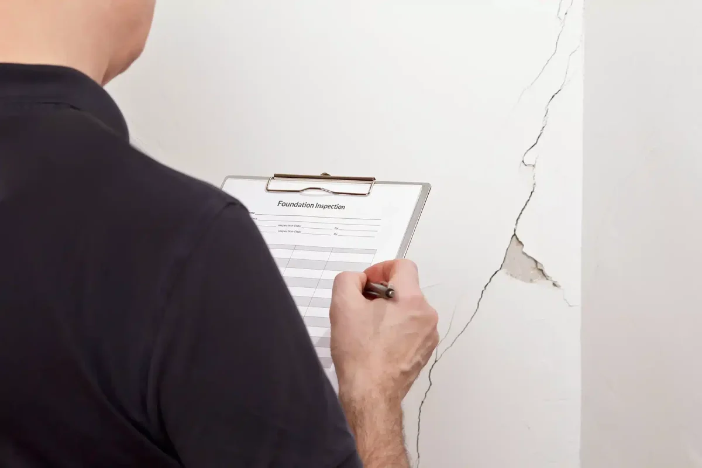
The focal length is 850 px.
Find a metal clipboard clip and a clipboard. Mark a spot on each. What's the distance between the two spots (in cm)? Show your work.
Metal clipboard clip: pixel (320, 178), depth ≈ 96.5 cm
Clipboard: pixel (344, 183), depth ≈ 95.5 cm
Gap across the image ≈ 2.8 cm
Depth gap = 96.5 - 95.5 = 1.0 cm
Distance = √(gap across the image² + depth gap²) = √(2.8² + 1.0²) = 3.0 cm
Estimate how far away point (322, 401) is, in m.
0.641
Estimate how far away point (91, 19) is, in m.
0.673
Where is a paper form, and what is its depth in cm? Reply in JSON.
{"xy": [326, 240], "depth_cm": 91.8}
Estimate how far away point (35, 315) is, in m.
0.597
